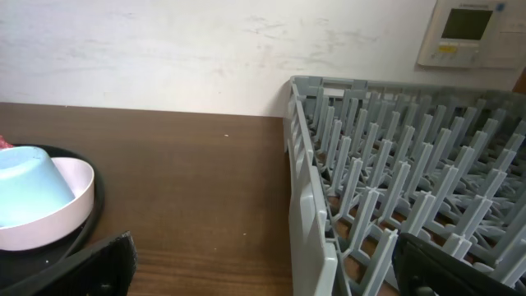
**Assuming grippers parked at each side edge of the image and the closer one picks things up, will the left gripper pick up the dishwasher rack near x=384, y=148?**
no

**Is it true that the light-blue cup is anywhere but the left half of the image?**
no

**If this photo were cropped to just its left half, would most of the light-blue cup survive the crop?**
yes

